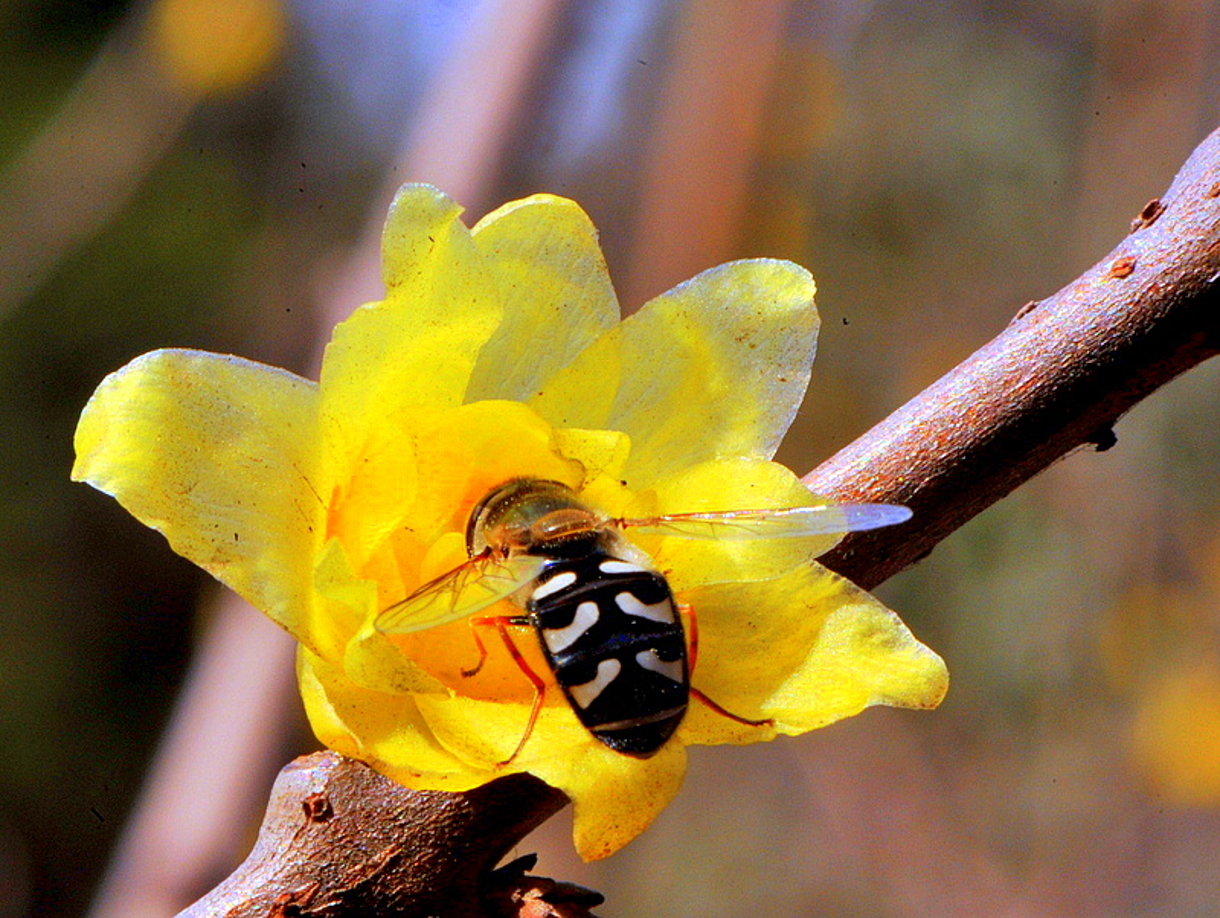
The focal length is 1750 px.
> Judging from the image, how far is the hoverfly near (597, 598) from the wintersweet blossom near (488, 423), in cm?
1.2cm
> Whats the length of the wintersweet blossom
A: 3.2cm
B: 6.4cm
C: 1.6cm
D: 12.8cm
A
> How far does the camera sit from the hoverfly?
A: 3.9cm
B: 6.0cm
B
> Work out how long the hoverfly is. Measure in cm.
1.9cm
